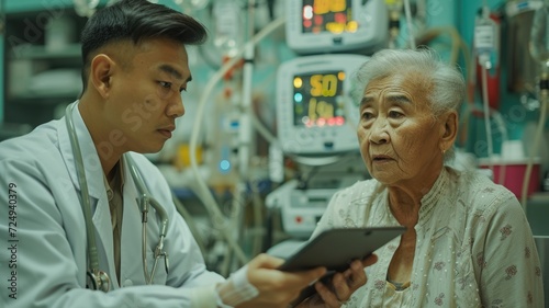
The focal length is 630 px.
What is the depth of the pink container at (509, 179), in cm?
234.8
